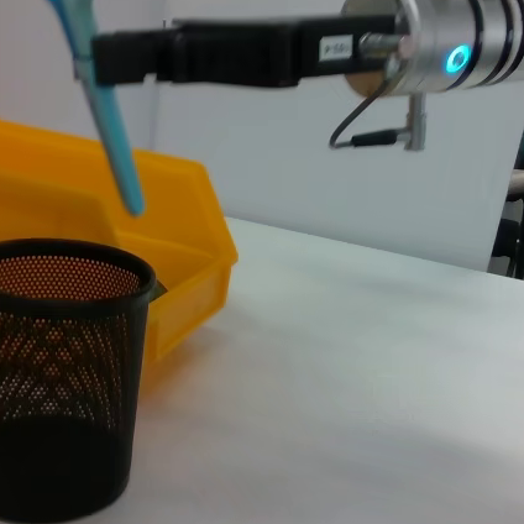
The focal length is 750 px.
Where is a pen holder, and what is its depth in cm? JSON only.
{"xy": [52, 308], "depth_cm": 29.5}
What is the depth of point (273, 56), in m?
0.316
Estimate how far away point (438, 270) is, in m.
0.772
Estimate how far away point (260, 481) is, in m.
0.381
